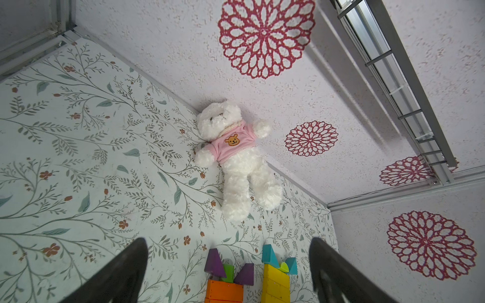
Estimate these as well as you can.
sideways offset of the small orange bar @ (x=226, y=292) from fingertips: 0.009 m to the left
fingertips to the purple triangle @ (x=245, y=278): 0.363 m
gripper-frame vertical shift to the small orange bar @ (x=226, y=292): 0.316 m down
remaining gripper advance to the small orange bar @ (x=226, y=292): 0.126 m
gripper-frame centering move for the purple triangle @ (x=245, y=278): 0.032 m to the right; 0.326 m down
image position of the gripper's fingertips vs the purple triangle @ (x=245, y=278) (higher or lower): higher
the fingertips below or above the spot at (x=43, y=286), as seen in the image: above
